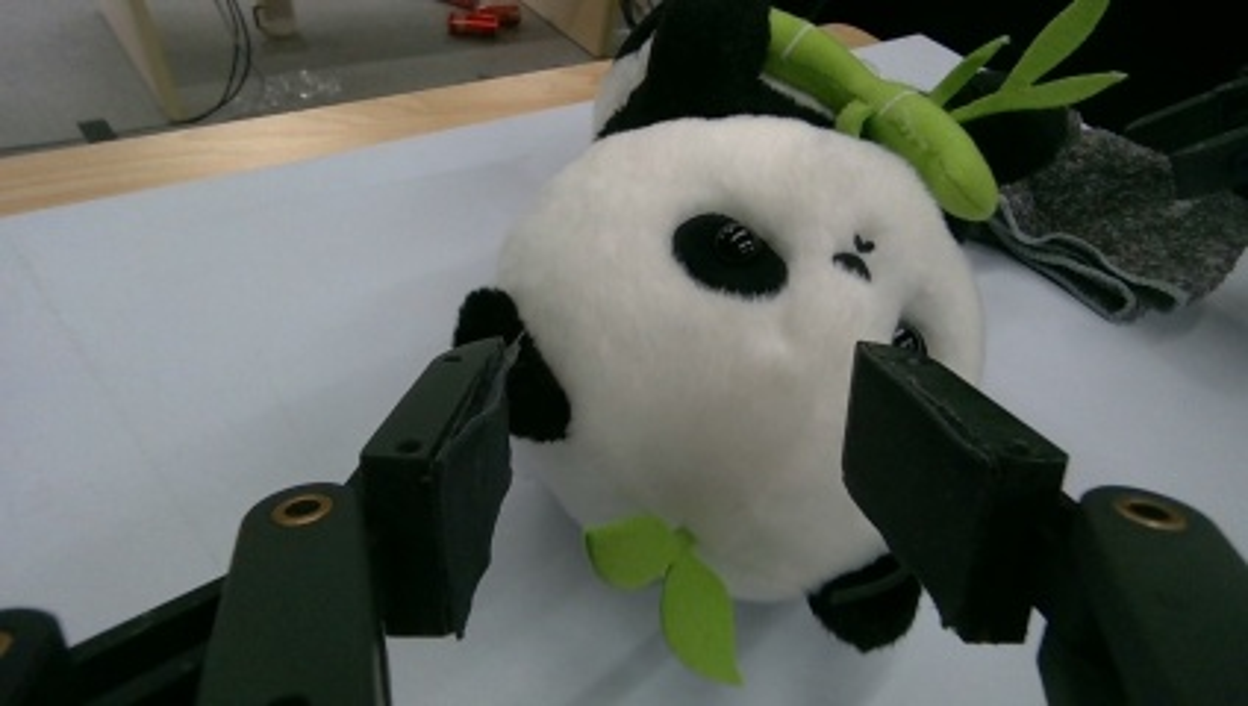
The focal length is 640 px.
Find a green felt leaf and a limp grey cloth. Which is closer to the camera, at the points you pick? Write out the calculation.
Green felt leaf: at (699, 628), depth ≈ 14.5 cm
Limp grey cloth: at (1137, 248), depth ≈ 33.3 cm
Compare the depths: 14.5 < 33.3
Closer to the camera: green felt leaf
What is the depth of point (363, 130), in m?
0.340
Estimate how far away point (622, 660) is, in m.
0.175
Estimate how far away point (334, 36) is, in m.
1.594
